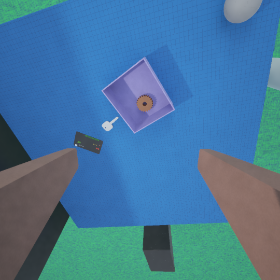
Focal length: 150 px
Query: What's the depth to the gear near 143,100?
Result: 15.1 inches
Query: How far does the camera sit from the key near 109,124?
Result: 17.2 inches
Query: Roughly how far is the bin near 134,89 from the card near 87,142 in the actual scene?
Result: 8.7 inches
